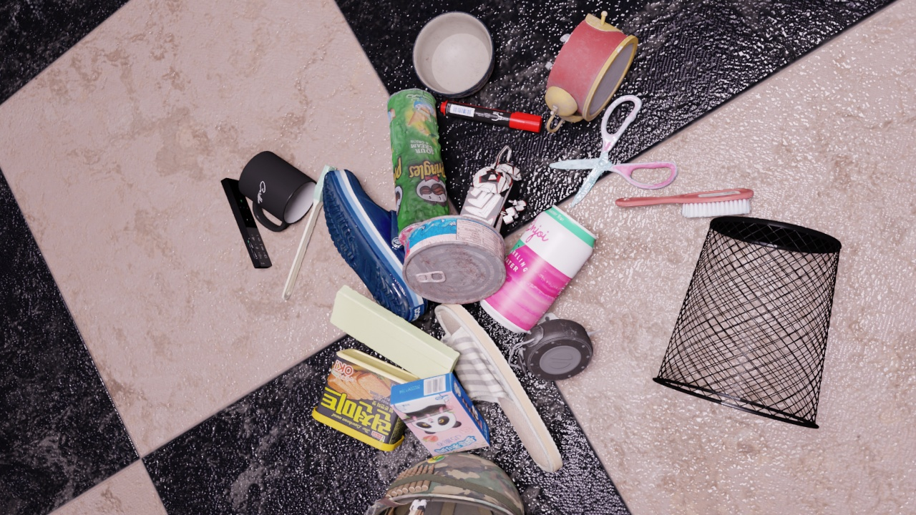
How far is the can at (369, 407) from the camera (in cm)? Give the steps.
Endpoints: (323, 389), (404, 425)
True span ≈ 12.9 cm
Apparent span = √((404 − 323)² + (425 − 389)²) = 89 px
Focal length ≈ 660 px
Depth = focal length × true span ÷ apparent span = 660 × 12.9 ÷ 89 = 95.7 cm
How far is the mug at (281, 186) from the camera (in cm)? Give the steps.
Endpoints: (242, 169), (307, 212)
True span ≈ 11.7 cm
Apparent span = √((307 − 242)² + (212 − 169)²) = 78 px
Depth = focal length × true span ÷ apparent span = 660 × 11.7 ÷ 78 = 99.0 cm
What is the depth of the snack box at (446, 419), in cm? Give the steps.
Endpoints: (392, 387), (489, 444)
True span ≈ 15.3 cm
Apparent span = √((489 − 392)² + (444 − 387)²) = 113 px
Depth = focal length × true span ÷ apparent span = 660 × 15.3 ÷ 113 = 89.4 cm
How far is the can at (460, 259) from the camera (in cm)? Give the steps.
Endpoints: (402, 269), (505, 269)
True span ≈ 13.1 cm
Apparent span = 505 − 402 = 103 px
Depth = focal length × true span ÷ apparent span = 660 × 13.1 ÷ 103 = 83.9 cm
